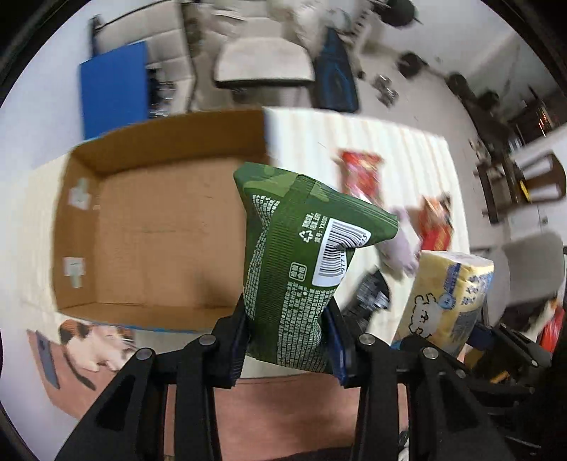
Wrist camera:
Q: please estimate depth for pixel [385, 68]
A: About 124.2 centimeters.
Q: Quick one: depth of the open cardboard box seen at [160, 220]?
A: About 28.2 centimeters.
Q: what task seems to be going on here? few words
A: packing items into a box
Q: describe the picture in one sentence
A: A black gripper holds up a green patterned packet over a table with an empty open cardboard box and several small packages, while another gripper at the right holds a pale yellow package with a cartoon on it.
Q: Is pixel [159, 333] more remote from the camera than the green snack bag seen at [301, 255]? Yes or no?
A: Yes.
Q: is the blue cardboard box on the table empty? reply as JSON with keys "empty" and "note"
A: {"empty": true, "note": "the cardboard box is brown, not blue"}
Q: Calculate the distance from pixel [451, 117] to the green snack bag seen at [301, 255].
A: About 216.3 centimeters.
